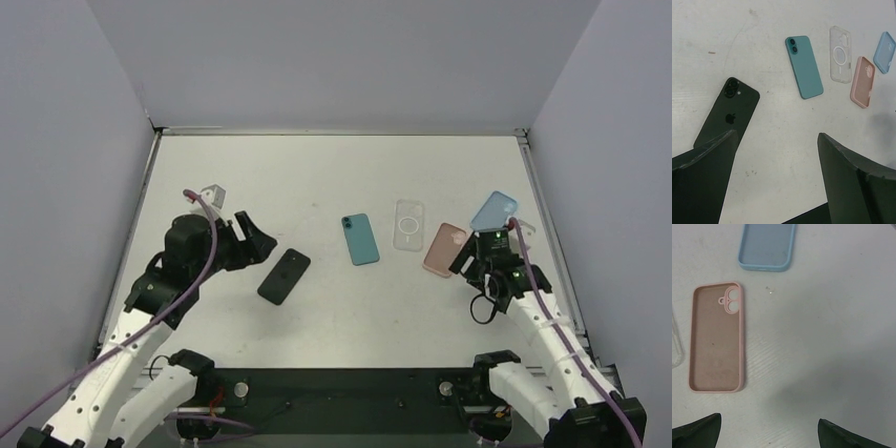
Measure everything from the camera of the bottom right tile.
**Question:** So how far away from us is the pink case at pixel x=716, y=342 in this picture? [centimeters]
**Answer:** 24.2 centimeters.

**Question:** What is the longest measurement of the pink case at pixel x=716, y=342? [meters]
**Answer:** 0.143 meters.

